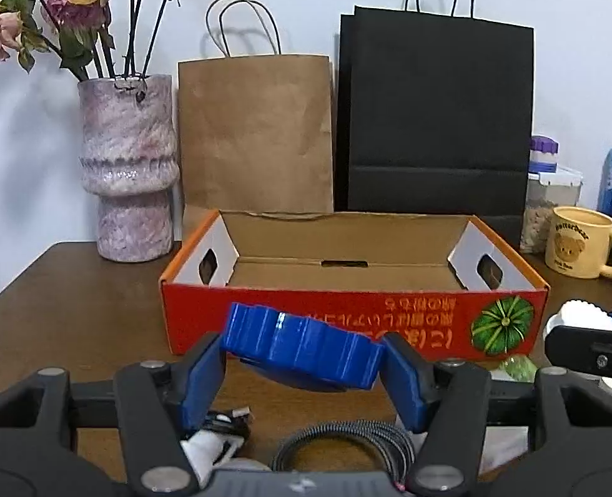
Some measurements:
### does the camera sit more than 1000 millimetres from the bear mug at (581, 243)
no

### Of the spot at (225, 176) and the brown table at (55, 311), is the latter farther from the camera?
no

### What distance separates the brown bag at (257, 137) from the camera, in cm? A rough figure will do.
60 centimetres.

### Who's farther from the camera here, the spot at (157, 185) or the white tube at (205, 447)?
the spot at (157, 185)

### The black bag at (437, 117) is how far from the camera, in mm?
The black bag at (437, 117) sits about 564 millimetres away.

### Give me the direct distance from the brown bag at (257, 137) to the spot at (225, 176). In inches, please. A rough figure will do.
Straight line: 3 inches.

